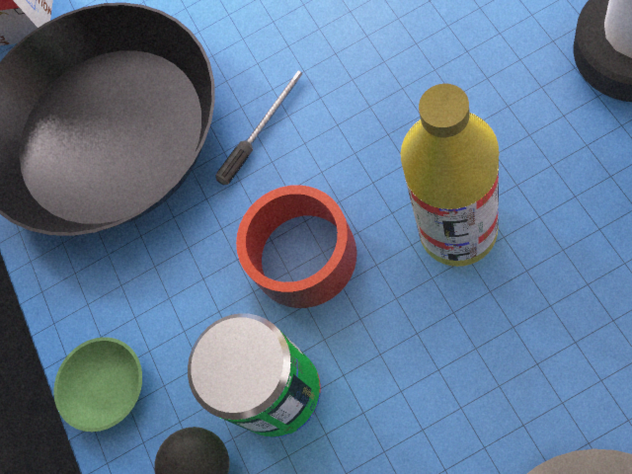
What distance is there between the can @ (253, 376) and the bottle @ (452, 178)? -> Around 18.9 centimeters
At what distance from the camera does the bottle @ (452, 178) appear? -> Around 50.6 centimeters
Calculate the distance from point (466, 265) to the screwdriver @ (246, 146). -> Around 22.5 centimeters
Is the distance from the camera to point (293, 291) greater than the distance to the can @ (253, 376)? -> Yep
